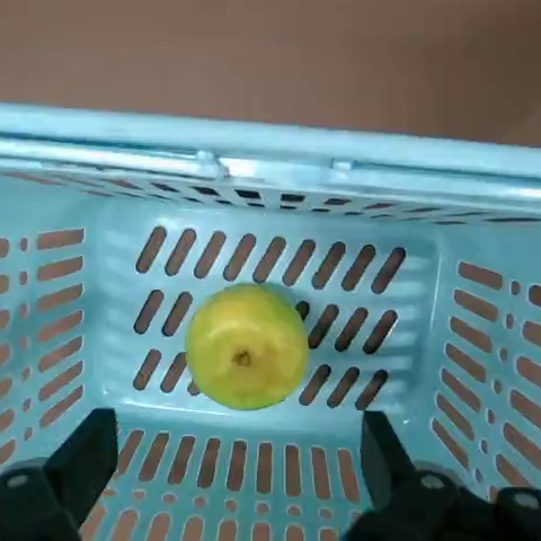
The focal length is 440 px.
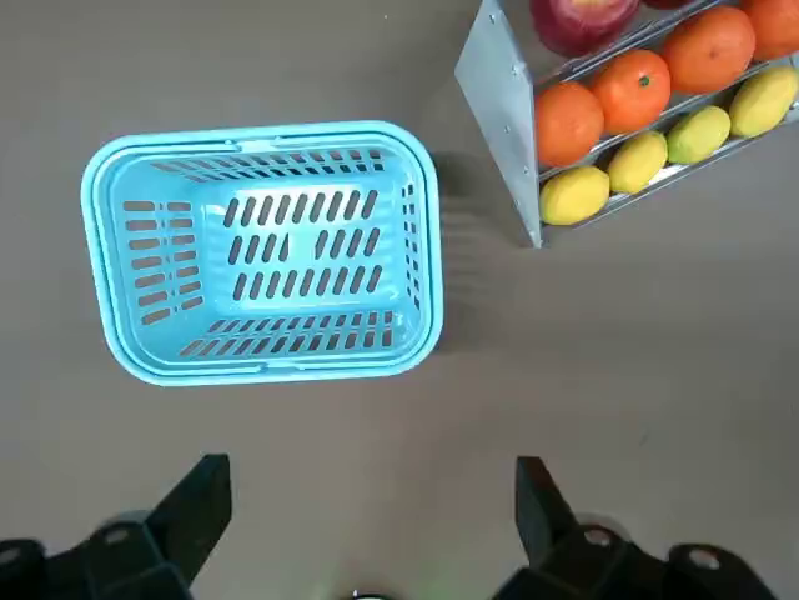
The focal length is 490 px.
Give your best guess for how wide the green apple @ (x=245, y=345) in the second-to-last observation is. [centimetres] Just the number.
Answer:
7.7
